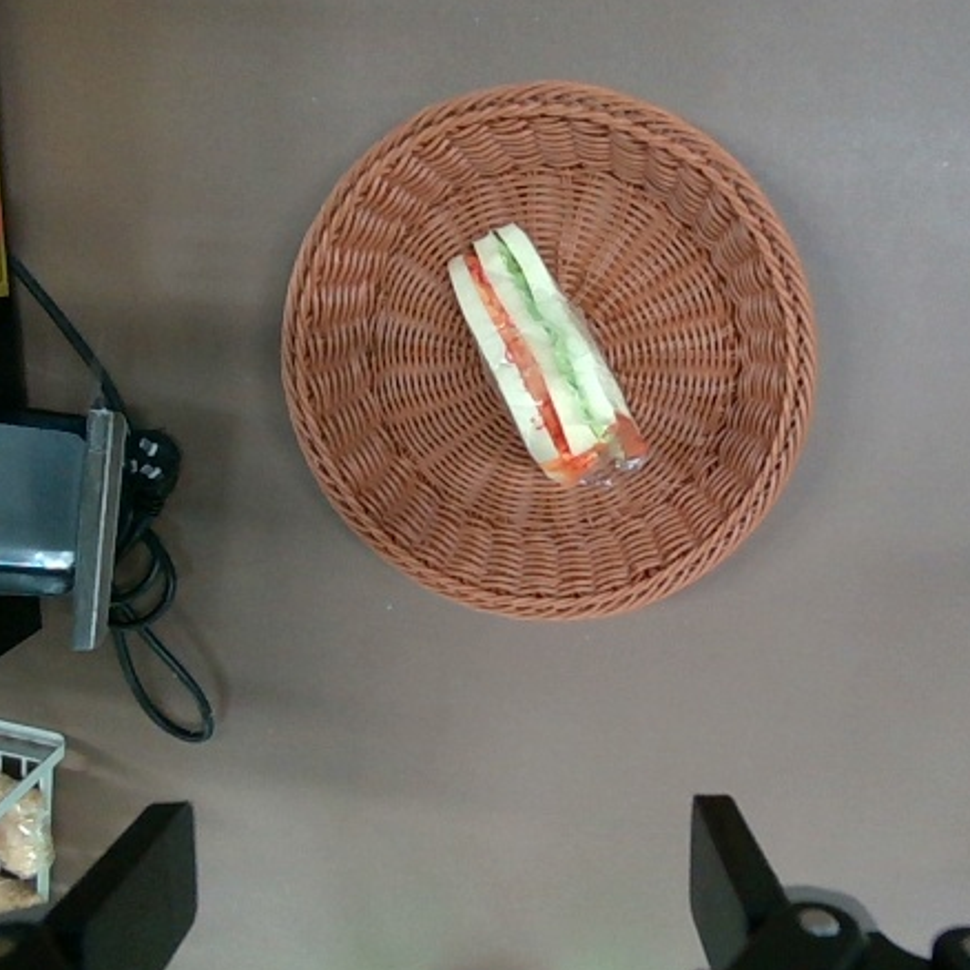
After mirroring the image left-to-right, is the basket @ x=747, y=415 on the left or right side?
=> Left
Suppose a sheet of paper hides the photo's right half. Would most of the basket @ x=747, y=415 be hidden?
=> Yes
